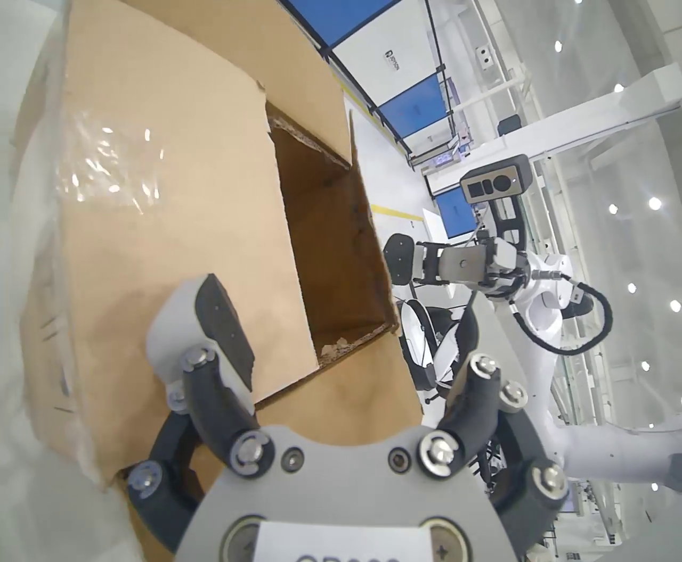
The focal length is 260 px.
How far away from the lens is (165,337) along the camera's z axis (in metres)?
0.077

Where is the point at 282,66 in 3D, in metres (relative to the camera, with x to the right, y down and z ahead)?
(-0.064, -0.205, 0.234)

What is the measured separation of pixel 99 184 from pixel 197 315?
8.1cm

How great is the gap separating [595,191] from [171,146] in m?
7.836

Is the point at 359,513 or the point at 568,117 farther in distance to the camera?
the point at 568,117

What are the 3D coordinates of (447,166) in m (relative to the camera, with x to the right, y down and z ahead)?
(2.258, -2.606, 5.743)

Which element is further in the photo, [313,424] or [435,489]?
[313,424]

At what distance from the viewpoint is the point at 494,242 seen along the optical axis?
9.41 inches

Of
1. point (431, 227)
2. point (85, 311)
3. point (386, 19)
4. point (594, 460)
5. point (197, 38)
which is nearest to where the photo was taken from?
point (85, 311)

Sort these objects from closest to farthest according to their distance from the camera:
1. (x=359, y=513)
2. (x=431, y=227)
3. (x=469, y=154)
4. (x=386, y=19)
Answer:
(x=359, y=513), (x=431, y=227), (x=386, y=19), (x=469, y=154)

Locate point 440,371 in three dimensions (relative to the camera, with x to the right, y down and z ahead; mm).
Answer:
(762, 750, 2089)

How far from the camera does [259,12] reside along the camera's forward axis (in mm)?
211

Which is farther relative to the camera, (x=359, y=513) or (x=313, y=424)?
(x=313, y=424)

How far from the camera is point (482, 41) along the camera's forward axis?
441.0cm

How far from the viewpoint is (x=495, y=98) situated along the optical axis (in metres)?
5.015

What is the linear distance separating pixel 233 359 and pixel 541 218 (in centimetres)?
708.4

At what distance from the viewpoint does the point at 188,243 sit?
130 millimetres

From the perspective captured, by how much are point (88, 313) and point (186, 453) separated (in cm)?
6.7

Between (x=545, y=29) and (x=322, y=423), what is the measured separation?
292.64 inches

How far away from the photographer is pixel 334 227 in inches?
15.08

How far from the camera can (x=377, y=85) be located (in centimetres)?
333.4

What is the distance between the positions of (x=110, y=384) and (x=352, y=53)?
12.030 feet

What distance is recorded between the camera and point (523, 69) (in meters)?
4.626
